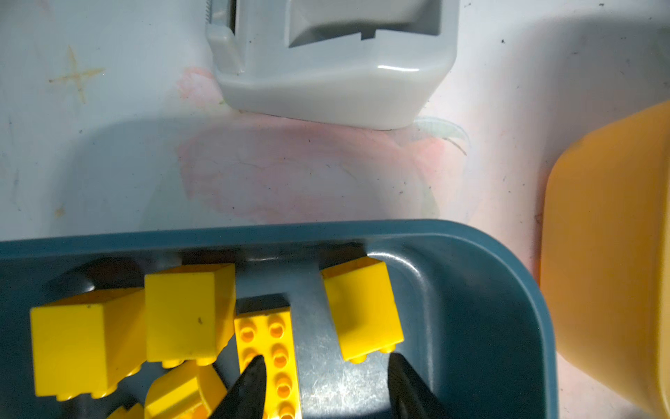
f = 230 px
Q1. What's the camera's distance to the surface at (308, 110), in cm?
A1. Approx. 13.0 centimetres.

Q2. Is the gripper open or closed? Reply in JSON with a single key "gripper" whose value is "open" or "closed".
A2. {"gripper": "open"}

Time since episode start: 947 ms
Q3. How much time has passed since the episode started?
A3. 947 ms have passed since the episode started.

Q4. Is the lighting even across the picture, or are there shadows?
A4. The lighting is uneven, with soft dark shadows on the white surface.

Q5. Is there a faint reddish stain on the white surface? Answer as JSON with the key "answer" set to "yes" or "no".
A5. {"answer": "yes"}

